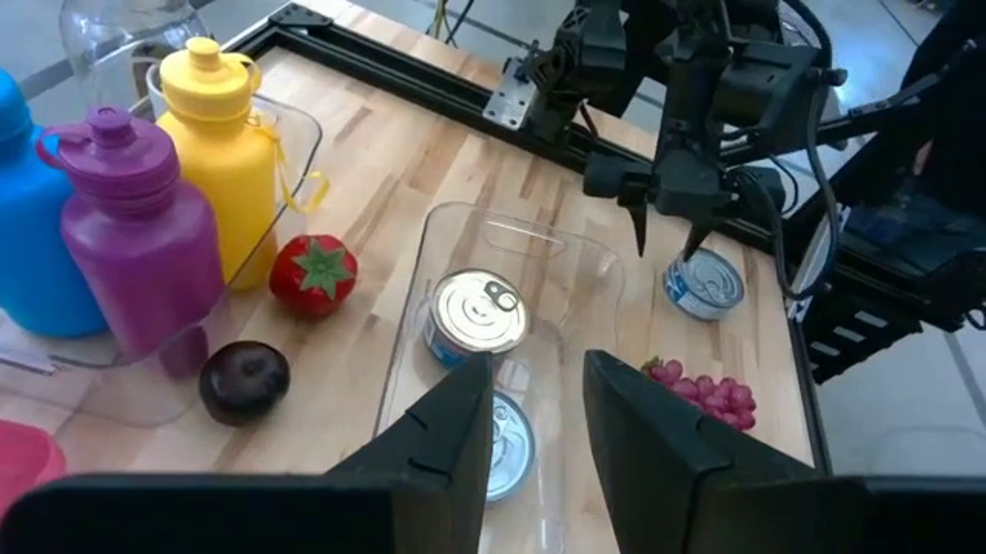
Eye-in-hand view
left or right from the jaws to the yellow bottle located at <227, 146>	left
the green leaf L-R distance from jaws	148 millimetres to the left
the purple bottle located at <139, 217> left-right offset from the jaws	197 millimetres to the left
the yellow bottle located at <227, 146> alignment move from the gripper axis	183 millimetres to the left, then 29 millimetres up
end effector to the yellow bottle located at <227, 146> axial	229 millimetres
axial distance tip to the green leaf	271 millimetres
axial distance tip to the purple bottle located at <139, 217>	156 millimetres
